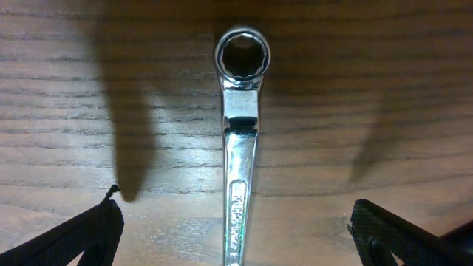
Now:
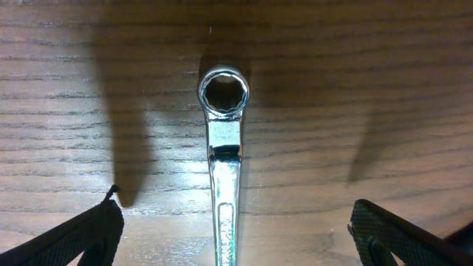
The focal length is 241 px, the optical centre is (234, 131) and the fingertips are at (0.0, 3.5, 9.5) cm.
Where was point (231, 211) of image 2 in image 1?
[244, 190]
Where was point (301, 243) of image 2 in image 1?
[311, 227]
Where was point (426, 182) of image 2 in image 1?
[449, 166]
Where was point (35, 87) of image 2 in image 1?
[35, 48]
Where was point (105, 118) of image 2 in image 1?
[110, 86]
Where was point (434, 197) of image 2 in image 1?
[455, 183]
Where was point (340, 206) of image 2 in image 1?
[355, 189]
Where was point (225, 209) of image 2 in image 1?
[238, 187]
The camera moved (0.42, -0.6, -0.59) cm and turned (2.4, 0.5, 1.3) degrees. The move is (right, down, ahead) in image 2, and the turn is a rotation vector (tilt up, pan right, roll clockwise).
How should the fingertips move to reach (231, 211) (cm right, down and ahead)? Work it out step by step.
Match in image 1: (244, 190)
Lens distortion: small
With the camera's turn undone = (244, 190) rotated by (-2.4, -0.5, -1.3) degrees = (243, 201)
Parallax in x = 243 - 231 = 12 px
Pixels from centre = 243 - 234 = 9 px
Depth = (focal length · move right - pixels from centre · move ahead) / parallax = (241 · 0.42 - 9 · (-0.59)) / 12 = (101.22 - (-5.31)) / 12 = 106.53 / 12 = 8.9 cm
Right of the camera = (x - centre x) · depth / focal length = (231 - 234) · 8.9 / 241 = -0.1 cm
Down from the camera = (y - centre y) · depth / focal length = (211 - 131) · 8.9 / 241 = 3.0 cm
Offset = (right, down, depth) - fingertips = (-0.1, 3.0, 8.9) - (0.0, 3.5, 9.5) = (-0.1, -0.5, -0.6) cm
Would closing now pinch that exact spot? yes
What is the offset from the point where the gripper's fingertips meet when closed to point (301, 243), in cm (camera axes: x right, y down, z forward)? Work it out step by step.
Match in image 1: (311, 227)
Lens distortion: small, but the shift is too small to rely on once the turn is undone
Estimated depth ≈ 12.4 cm
Right of the camera = (x - centre x) · depth / focal length = (301 - 234) · 12.4 / 241 = 3.4 cm
Down from the camera = (y - centre y) · depth / focal length = (243 - 131) · 12.4 / 241 = 5.8 cm
Offset = (right, down, depth) - fingertips = (3.4, 5.8, 12.4) - (0.0, 3.5, 9.5) = (3.4, 2.3, 2.9) cm
Would closing now pinch that exact spot? no
